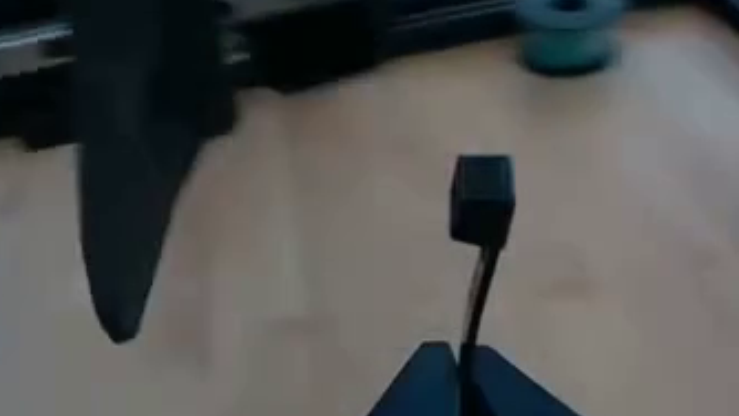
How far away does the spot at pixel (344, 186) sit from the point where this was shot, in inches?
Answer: 16.0 in.
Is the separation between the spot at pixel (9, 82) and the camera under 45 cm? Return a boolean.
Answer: True
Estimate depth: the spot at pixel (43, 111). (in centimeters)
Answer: 19.1 cm.
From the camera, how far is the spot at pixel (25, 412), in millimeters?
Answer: 304 mm.
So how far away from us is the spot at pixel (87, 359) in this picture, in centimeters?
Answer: 32.5 cm.
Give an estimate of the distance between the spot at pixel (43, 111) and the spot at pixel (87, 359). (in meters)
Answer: 0.170 m.
